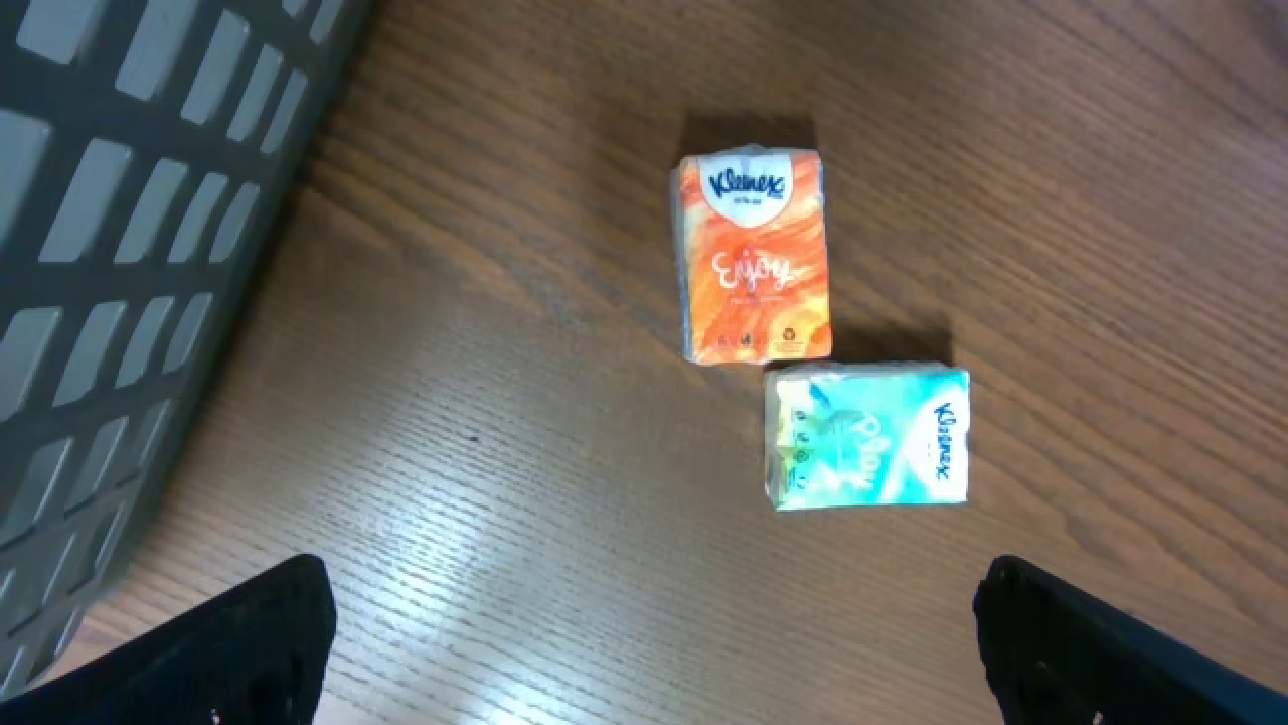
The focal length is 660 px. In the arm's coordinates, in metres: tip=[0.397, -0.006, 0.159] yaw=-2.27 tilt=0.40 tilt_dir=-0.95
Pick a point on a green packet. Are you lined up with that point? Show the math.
Green packet: pixel (866, 421)
Going straight down, the gripper lands at: (601, 420)
Offset right in the image ≈ 0.095 m
Offset up in the image ≈ 0.005 m
Image right, in the arm's axes = (cos(yaw), sin(yaw)) = (cos(-2.27), sin(-2.27)) = (-0.644, -0.765)
Image up, in the arm's axes = (-sin(yaw), cos(yaw)) = (0.765, -0.644)
Move = offset right × image right + offset up × image up = 0.095 × (-0.644, -0.765) + 0.005 × (0.765, -0.644) = (-0.057, -0.076) m
Target = tip + move = (0.397, -0.006) + (-0.057, -0.076) = (0.340, -0.082) m
Length of the move = √((-0.057)² + (-0.076)²) = 0.095 m
Lined up (within 0.02 m)? 0.095 ≥ 0.02, so no
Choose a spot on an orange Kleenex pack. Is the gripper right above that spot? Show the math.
Orange Kleenex pack: pixel (749, 190)
Going straight down, the gripper lands at: (601, 420)
Offset right in the image ≈ 0.050 m
Offset up in the image ≈ 0.087 m
Image right, in the arm's axes = (cos(yaw), sin(yaw)) = (cos(-2.27), sin(-2.27)) = (-0.644, -0.765)
Image up, in the arm's axes = (-sin(yaw), cos(yaw)) = (0.765, -0.644)
Move = offset right × image right + offset up × image up = 0.050 × (-0.644, -0.765) + 0.087 × (0.765, -0.644) = (0.034, -0.094) m
Target = tip + move = (0.397, -0.006) + (0.034, -0.094) = (0.431, -0.100) m
Length of the move = √(0.034² + (-0.094)²) = 0.100 m
Lined up (within 0.02 m)? 0.100 ≥ 0.02, so no
